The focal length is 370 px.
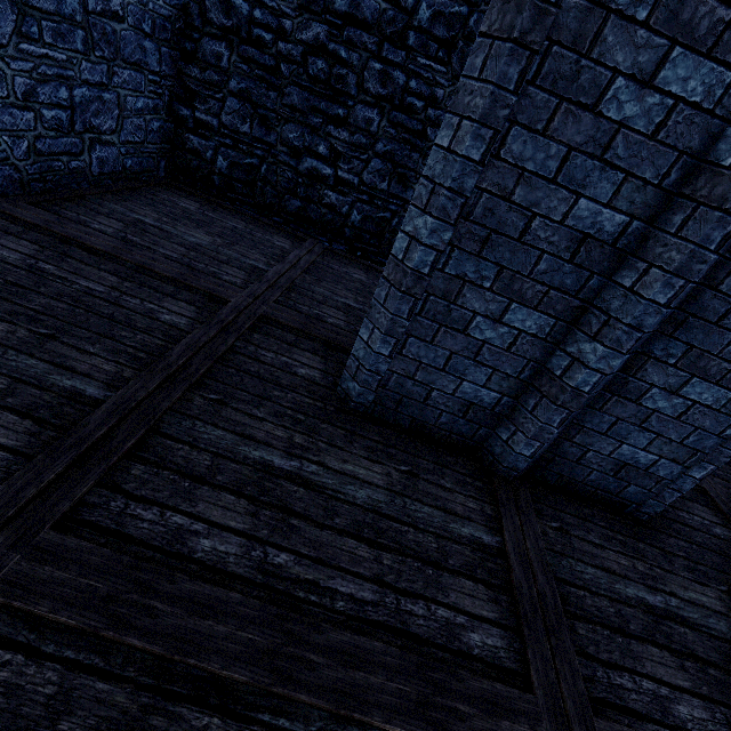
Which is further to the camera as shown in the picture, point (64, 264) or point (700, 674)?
point (64, 264)

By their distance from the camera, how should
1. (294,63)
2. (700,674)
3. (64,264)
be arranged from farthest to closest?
(294,63) → (64,264) → (700,674)

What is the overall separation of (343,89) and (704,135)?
5599mm

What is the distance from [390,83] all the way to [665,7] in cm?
507

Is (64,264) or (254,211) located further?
(254,211)

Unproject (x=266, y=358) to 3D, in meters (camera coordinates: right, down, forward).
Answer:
(-0.95, -0.07, 3.52)

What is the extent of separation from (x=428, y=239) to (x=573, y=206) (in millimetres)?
906

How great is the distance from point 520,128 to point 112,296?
11.8 feet

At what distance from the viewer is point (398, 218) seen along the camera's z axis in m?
6.91

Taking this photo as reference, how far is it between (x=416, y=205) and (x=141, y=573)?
8.77 ft

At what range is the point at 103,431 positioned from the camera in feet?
7.50

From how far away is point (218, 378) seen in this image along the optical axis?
10.1 ft

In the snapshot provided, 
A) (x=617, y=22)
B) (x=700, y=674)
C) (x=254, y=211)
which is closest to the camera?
(x=617, y=22)

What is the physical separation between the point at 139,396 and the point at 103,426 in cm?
33

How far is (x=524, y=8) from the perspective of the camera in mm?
1862

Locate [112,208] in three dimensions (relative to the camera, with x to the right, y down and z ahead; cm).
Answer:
(-340, -211, 491)

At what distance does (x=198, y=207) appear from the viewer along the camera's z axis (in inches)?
240

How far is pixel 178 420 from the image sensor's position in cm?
260

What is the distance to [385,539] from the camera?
7.93 ft

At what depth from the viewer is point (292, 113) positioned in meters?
6.23

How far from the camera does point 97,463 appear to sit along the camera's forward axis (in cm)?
213

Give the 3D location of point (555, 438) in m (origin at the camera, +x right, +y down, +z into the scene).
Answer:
(1.64, 0.62, 3.14)

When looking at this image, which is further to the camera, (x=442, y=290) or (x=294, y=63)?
(x=294, y=63)
